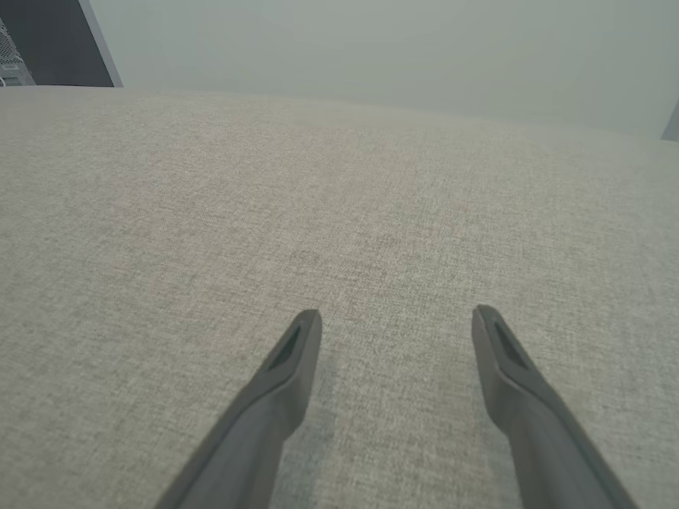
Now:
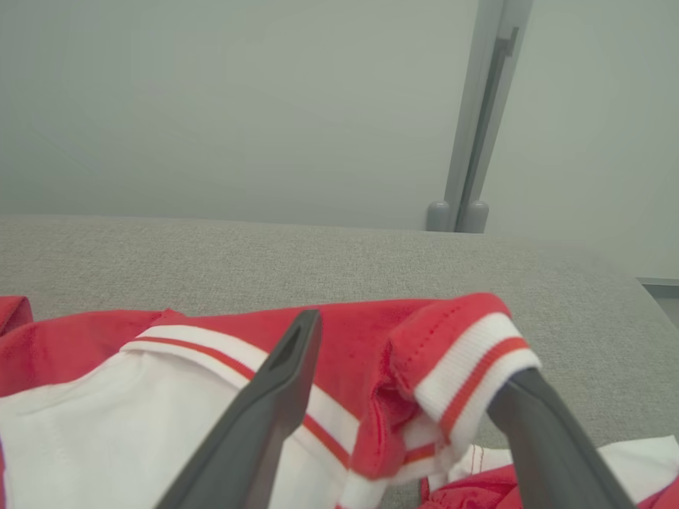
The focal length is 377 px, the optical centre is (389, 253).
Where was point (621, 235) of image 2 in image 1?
out of view
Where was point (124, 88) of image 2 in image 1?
[356, 16]
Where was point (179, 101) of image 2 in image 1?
[406, 29]
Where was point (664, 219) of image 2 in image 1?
out of view
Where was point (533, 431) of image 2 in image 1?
on the gripper
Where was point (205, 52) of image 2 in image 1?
out of view
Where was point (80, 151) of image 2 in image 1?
[302, 86]
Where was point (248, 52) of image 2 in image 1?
out of view
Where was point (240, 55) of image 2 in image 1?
out of view
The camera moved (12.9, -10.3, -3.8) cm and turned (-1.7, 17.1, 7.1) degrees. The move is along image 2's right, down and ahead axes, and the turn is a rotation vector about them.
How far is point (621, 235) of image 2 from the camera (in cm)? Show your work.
Same point in image 1: out of view, so can't triangulate
Depth by eye ~ 73.8 cm
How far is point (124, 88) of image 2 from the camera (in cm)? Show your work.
Same point in image 1: (356, 16)
Lens distortion: small
Without the rotation = (356, 16) rotated by (1.7, -17.1, -7.1) degrees = (200, -8)
Parallax in y = -8 - 88 = -96 px
Pixels from centre = -8 - 253 = -261 px
Depth = (focal length * move down - pixels from centre * move ahead) / parallax = (377 * (-10.3) - (-261) * (-3.8)) / (-96) = (-3883.1 - 991.8) / (-96) = -4874.9 / (-96) = 50.8 cm
